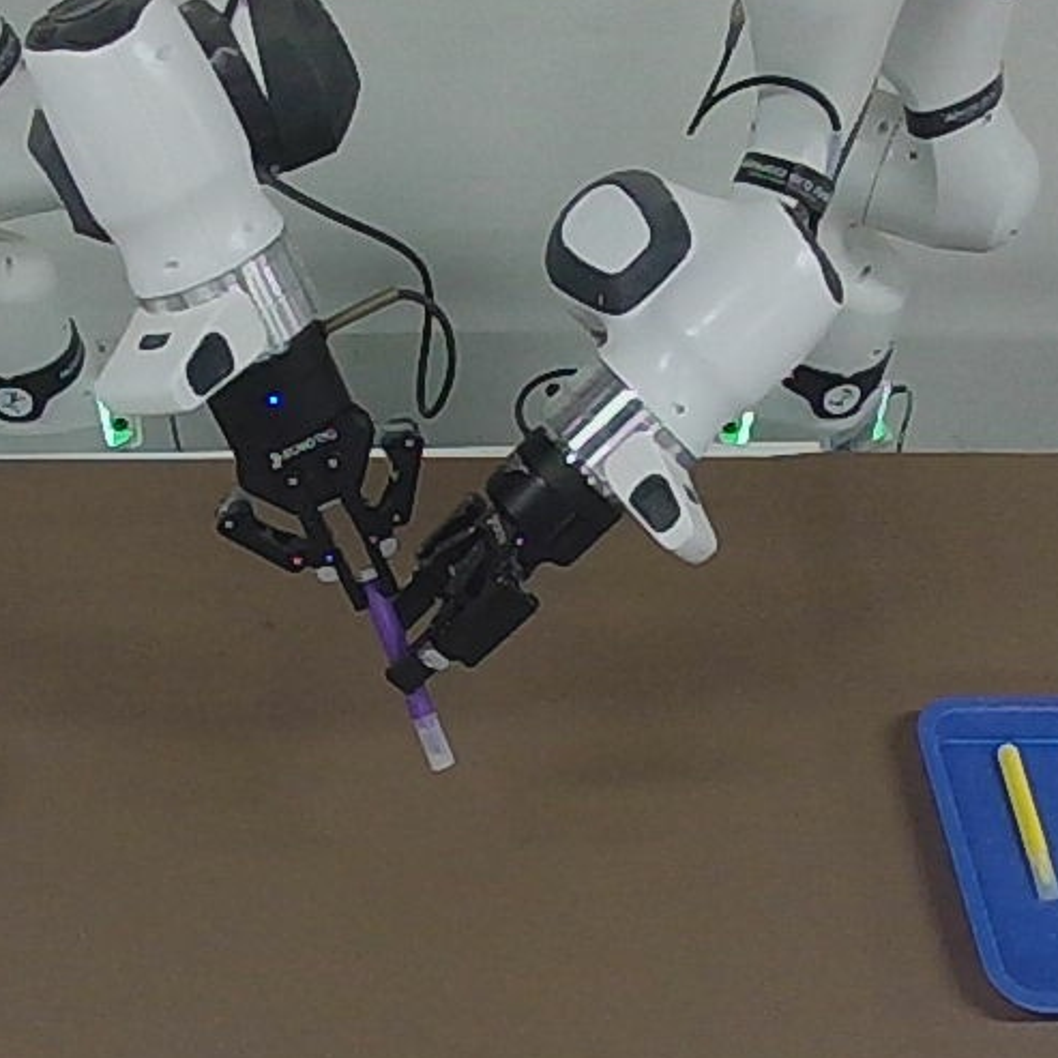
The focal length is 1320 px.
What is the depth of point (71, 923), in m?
0.96
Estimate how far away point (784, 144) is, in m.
0.85
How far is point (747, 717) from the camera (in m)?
1.08
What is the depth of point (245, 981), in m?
0.94
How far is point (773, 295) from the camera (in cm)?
71.3
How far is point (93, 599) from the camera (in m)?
1.14
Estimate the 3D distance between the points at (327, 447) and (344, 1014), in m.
0.40
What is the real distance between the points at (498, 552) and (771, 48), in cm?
36.6
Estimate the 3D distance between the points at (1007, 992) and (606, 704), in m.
0.37
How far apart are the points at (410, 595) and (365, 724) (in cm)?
25.0
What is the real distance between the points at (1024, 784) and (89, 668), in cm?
75.8
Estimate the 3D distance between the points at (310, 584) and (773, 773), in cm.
42.7
